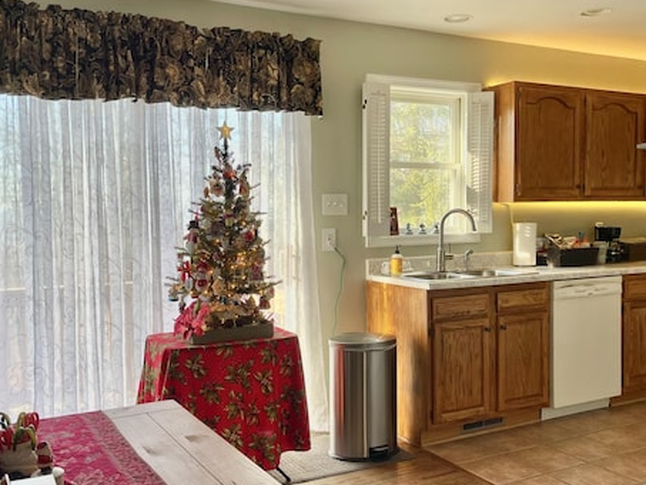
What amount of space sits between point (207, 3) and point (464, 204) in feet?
7.43

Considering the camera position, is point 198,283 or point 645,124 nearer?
point 198,283

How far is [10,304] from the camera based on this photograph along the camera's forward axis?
3262 mm

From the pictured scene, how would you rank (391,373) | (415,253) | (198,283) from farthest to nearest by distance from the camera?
(415,253) > (391,373) > (198,283)

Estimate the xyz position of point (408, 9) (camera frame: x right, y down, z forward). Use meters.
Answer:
(0.53, -1.44, 4.02)

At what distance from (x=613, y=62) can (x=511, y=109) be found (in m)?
1.45

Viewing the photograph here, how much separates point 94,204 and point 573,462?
3.01 m

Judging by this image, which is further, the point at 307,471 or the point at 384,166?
the point at 384,166

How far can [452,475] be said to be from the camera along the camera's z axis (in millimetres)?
3489

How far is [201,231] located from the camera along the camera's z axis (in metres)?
3.22

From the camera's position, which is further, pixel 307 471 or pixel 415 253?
pixel 415 253

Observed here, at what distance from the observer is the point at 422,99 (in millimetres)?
4638

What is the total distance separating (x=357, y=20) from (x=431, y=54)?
25.1 inches

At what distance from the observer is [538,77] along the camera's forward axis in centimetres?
505

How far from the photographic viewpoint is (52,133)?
3327 mm

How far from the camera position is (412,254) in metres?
4.54

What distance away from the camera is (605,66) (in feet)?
17.6

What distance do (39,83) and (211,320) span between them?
1.45 m

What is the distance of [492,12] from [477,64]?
2.27ft

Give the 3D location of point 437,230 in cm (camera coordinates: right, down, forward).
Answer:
(83, -9, 470)

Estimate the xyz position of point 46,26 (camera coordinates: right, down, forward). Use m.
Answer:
(-1.37, -1.07, 3.25)

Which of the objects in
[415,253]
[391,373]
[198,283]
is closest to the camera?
[198,283]

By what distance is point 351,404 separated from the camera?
3.68m
